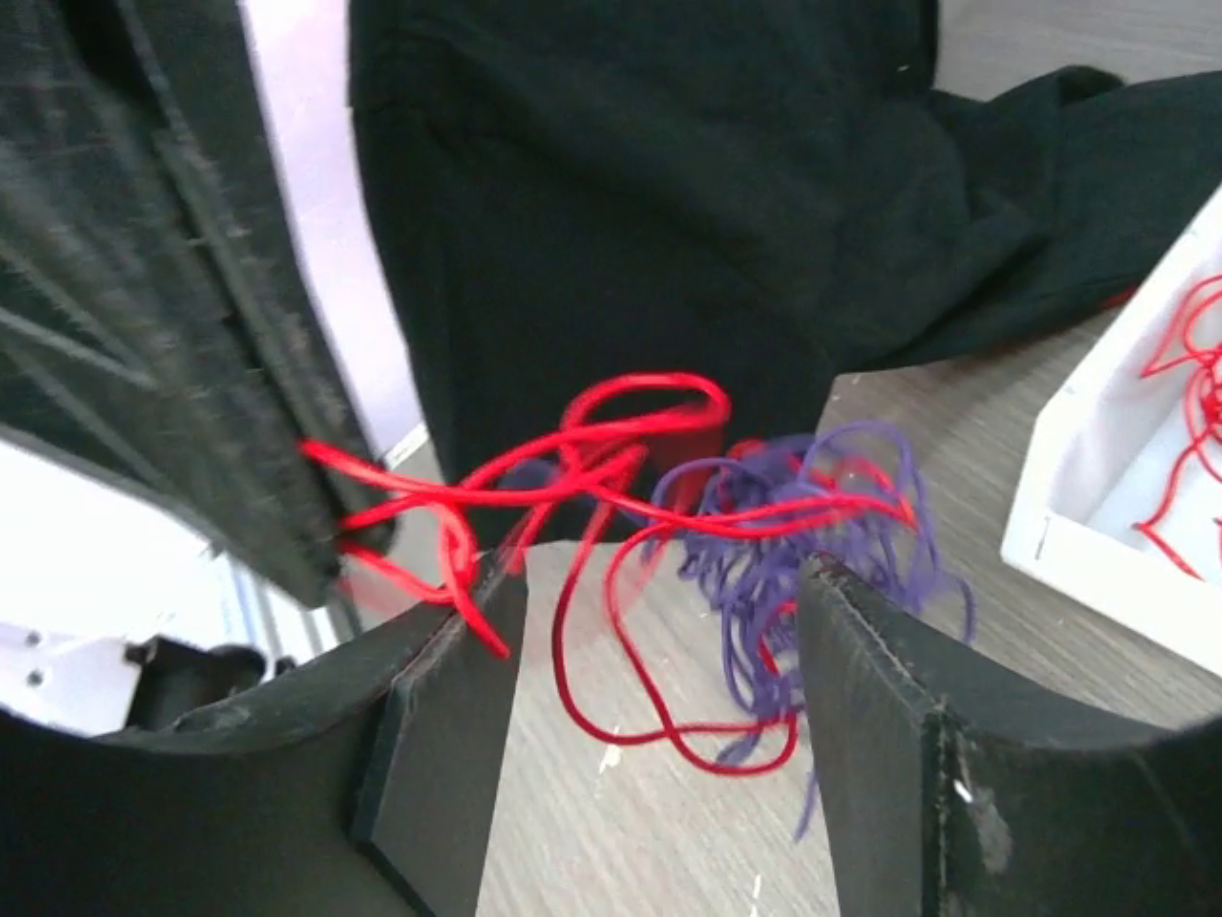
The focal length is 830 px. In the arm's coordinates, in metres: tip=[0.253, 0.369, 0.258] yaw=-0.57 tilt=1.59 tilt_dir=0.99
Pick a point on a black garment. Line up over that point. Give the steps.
Black garment: pixel (684, 182)
Going straight down, the gripper lands at: (932, 889)
Offset right in the image ~ -0.004 m
Offset up in the image ~ 0.179 m
Image right, in the arm's axes = (cos(yaw), sin(yaw)) = (cos(-0.57), sin(-0.57)) = (0.842, -0.540)
Image up, in the arm's axes = (-sin(yaw), cos(yaw)) = (0.540, 0.842)
Move = offset right * image right + offset up * image up = -0.004 * (0.842, -0.540) + 0.179 * (0.540, 0.842) = (0.093, 0.153) m
Goal = tip + move = (0.253, 0.369) + (0.093, 0.153) = (0.346, 0.522) m
Length of the move = sqrt(0.093**2 + 0.153**2) = 0.179 m
Already lined up (within 0.02 m)? 0.179 >= 0.02, so no
